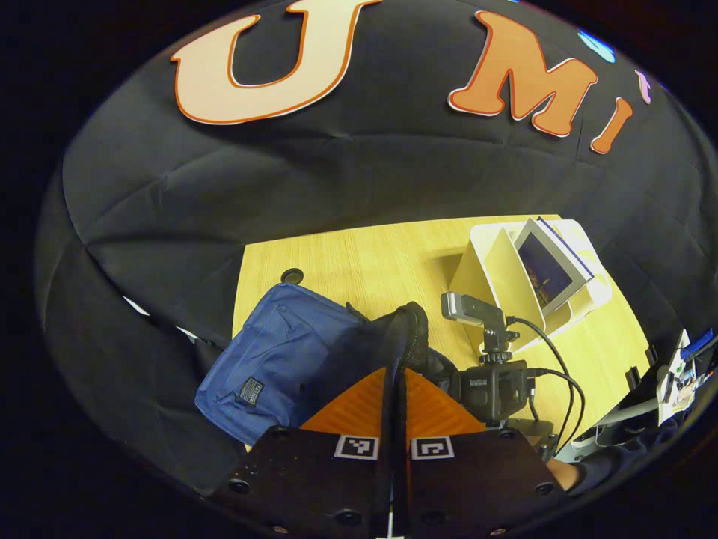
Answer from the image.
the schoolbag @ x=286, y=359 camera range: 31.0 centimeters.
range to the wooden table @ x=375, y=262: 56.1 centimeters.
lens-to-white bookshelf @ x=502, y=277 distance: 41.3 centimeters.
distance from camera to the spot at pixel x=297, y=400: 27.6 centimeters.
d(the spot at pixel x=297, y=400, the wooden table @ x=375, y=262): 38.3 centimeters.
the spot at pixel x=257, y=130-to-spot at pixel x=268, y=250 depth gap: 29.4 centimeters.
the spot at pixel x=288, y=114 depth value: 27.7 centimeters.
